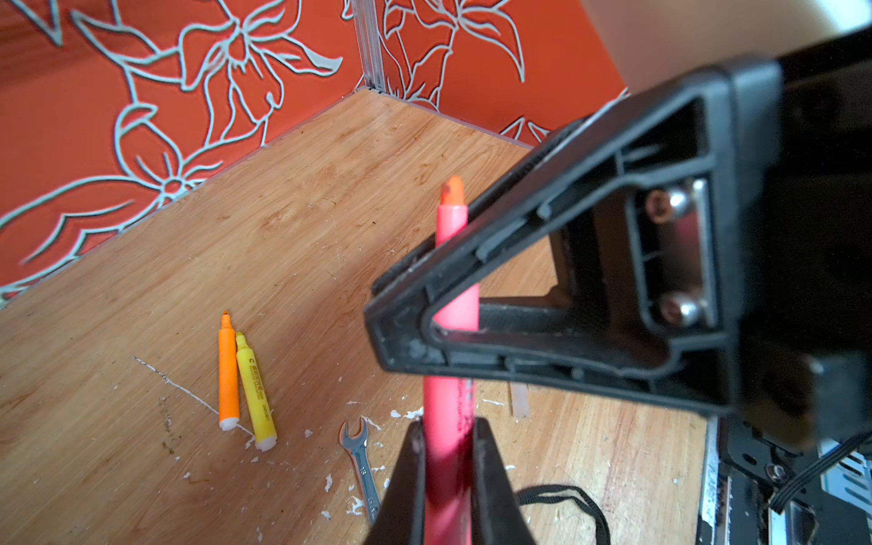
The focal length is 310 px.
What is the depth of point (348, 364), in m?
0.320
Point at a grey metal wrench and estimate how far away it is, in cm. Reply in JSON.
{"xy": [352, 443], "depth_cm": 27.6}
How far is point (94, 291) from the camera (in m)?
0.368
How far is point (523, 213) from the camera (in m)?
0.064
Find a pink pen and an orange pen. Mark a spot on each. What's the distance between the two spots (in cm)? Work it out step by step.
Pink pen: pixel (449, 394), depth ≈ 8.2 cm
Orange pen: pixel (228, 383), depth ≈ 29.6 cm
Difference across the image ≈ 22.4 cm
Depth difference = 29.6 - 8.2 = 21.4 cm
Distance = sqrt(difference across the image^2 + depth difference^2) = sqrt(22.4^2 + 21.4^2) = 31.0 cm
